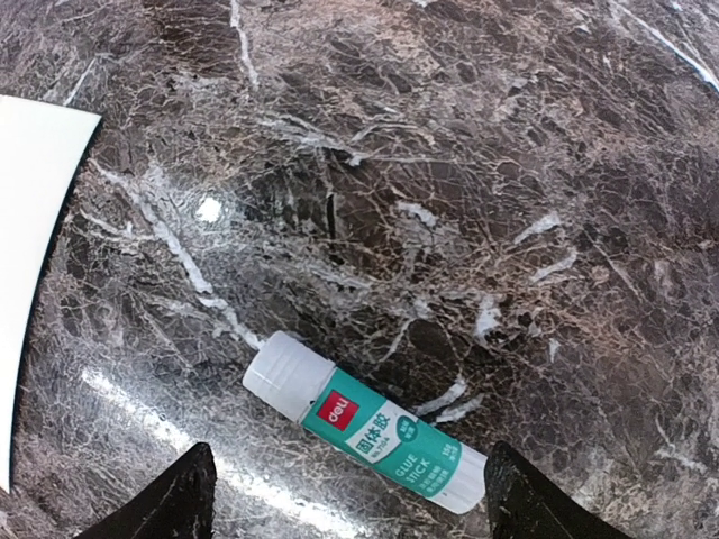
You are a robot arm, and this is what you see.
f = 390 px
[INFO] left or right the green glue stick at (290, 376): left
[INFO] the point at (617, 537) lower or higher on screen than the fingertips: lower
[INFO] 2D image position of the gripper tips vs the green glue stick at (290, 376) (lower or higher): lower
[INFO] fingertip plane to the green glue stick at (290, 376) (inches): 1.2
